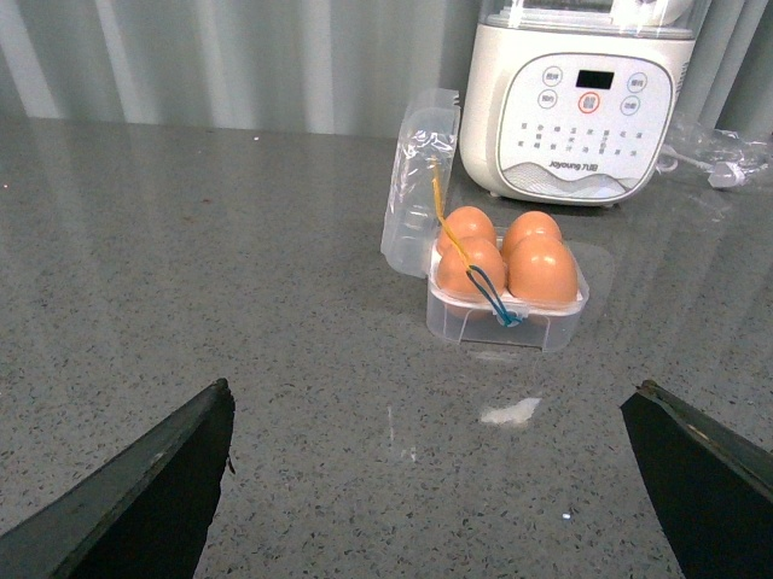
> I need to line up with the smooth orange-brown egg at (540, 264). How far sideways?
0.082m right
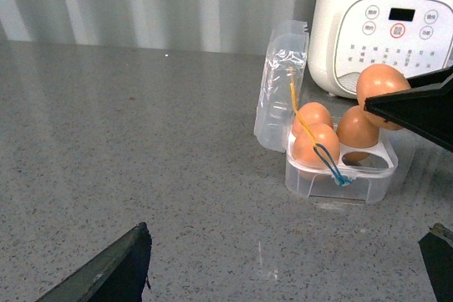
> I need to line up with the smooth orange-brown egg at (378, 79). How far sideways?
0.092m right
